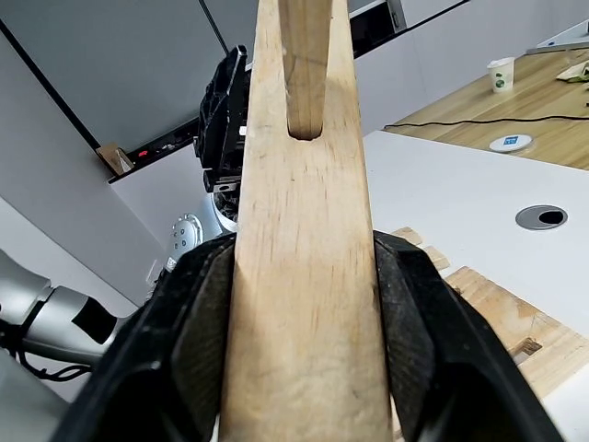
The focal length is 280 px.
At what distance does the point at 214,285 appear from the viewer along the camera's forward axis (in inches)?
2.67

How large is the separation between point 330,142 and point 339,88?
25mm

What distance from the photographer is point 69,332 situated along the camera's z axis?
0.303 meters

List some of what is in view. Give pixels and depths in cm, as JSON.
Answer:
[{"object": "crossbar", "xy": [308, 55], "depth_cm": 7.5}, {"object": "wooden leg", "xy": [304, 184], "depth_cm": 8.9}]

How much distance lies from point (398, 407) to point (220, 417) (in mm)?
42

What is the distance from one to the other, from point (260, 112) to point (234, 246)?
52 mm

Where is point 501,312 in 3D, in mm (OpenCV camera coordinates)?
(209, 86, 293)

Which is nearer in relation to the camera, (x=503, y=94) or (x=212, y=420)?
(x=212, y=420)

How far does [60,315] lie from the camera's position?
0.993 feet

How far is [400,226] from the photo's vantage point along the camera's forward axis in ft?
1.746

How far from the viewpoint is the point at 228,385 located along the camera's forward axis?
0.225 feet

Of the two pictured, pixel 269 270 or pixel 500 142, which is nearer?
pixel 269 270

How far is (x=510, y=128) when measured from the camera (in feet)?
2.212

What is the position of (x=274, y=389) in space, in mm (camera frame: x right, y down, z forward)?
(-6, 39, 68)

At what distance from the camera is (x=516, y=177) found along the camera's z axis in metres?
0.503

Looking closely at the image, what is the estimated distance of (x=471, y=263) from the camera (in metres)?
0.391

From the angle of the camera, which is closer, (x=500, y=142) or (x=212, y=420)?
(x=212, y=420)

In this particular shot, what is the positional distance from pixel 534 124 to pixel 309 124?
794 mm
